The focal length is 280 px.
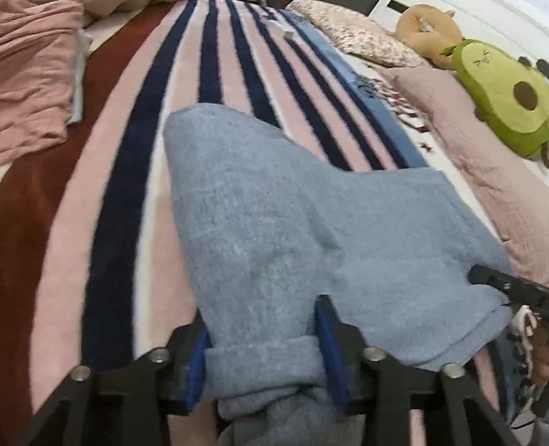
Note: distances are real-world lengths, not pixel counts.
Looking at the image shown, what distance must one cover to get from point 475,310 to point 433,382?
150 mm

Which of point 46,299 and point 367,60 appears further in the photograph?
point 367,60

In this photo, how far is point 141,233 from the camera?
16.8 cm

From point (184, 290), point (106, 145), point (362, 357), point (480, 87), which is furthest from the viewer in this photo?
point (480, 87)

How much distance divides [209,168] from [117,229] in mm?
85

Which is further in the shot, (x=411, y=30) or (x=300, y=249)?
(x=411, y=30)

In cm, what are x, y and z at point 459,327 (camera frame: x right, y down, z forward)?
(13.4, 7.4, 15.6)

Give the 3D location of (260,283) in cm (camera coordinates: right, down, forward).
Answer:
(-0.6, 2.5, 11.2)

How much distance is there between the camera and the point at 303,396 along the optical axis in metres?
0.089

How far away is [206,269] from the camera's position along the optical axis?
0.379ft

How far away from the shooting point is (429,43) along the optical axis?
0.727 m

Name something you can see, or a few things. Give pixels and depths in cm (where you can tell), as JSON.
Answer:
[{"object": "blue-grey pants", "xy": [312, 243]}, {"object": "striped blanket", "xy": [123, 198], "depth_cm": 17.8}]

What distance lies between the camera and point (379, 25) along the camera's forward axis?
1.031 meters

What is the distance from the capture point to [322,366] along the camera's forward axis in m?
0.091

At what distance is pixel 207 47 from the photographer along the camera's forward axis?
1.380 ft

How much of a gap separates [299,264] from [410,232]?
140 millimetres

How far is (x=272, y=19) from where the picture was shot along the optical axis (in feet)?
2.428

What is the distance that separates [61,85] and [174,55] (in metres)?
0.222
